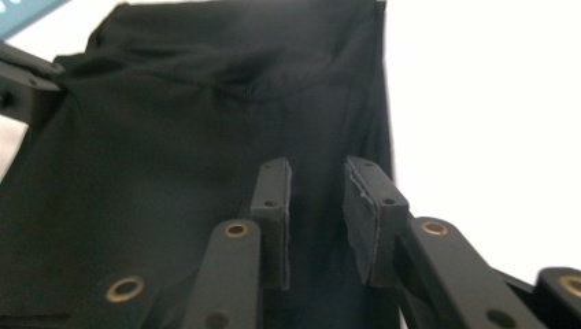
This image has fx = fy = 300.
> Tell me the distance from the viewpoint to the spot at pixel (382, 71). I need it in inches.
6.4 in
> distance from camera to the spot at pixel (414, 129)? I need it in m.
0.144 m
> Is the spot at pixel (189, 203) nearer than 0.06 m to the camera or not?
no
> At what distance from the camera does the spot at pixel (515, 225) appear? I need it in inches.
4.6 in
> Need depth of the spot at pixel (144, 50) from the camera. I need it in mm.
191 mm
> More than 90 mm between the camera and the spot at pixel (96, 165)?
yes
